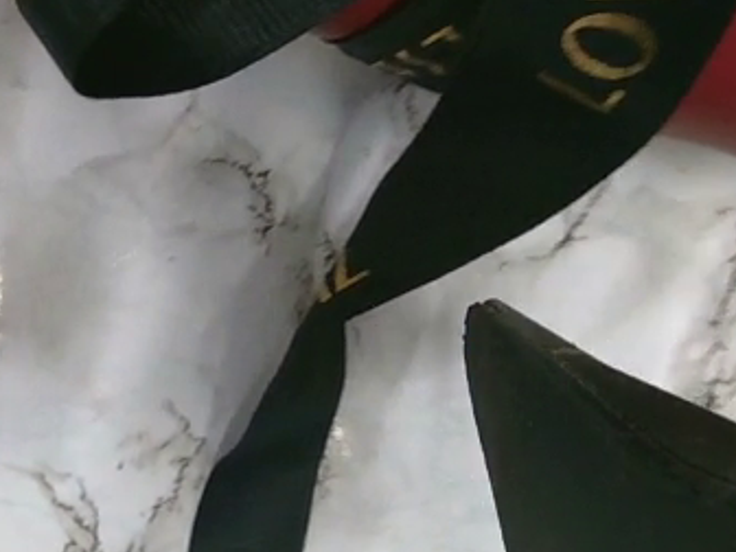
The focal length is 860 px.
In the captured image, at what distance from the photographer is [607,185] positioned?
168mm

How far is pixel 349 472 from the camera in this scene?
18.3cm

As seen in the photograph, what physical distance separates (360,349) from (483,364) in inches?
1.34

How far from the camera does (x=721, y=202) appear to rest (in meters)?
0.172

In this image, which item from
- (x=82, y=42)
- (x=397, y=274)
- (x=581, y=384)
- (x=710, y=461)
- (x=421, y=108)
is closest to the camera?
(x=82, y=42)

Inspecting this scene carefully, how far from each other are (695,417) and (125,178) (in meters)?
0.102

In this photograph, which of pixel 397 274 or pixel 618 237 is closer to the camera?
pixel 397 274

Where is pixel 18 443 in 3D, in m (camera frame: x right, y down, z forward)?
(-0.071, 0.034, 0.170)

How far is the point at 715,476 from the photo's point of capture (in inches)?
3.16

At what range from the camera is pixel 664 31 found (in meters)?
0.091

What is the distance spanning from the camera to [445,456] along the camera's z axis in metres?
0.184

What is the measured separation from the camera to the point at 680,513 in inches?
3.17

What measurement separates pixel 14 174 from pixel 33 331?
0.104ft

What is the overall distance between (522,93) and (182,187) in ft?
0.238

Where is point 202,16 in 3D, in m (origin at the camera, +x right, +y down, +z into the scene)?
(-0.015, -0.023, 0.073)

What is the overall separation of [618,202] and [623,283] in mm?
17

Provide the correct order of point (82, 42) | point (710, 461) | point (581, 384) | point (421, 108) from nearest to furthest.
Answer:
point (82, 42) → point (710, 461) → point (581, 384) → point (421, 108)

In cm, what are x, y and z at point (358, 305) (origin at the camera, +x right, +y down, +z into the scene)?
(-0.2, 0.5, 14.1)

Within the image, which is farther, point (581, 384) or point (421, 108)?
point (421, 108)

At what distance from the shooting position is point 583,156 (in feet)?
0.362

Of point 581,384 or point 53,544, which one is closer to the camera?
point 581,384

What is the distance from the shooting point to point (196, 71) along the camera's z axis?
7.7cm

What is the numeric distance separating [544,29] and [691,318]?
0.335 ft
